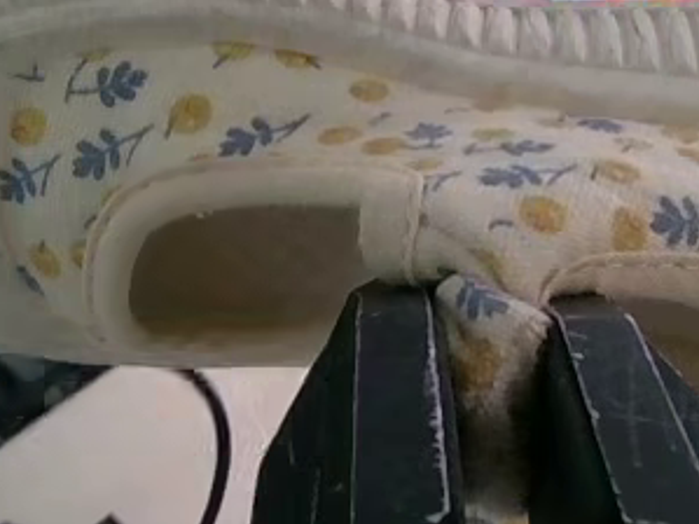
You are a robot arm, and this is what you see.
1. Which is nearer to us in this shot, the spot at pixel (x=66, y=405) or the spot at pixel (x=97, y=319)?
the spot at pixel (x=97, y=319)
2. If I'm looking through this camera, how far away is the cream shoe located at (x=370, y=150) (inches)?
4.4 inches
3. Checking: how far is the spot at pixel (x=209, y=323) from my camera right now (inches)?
5.5 inches
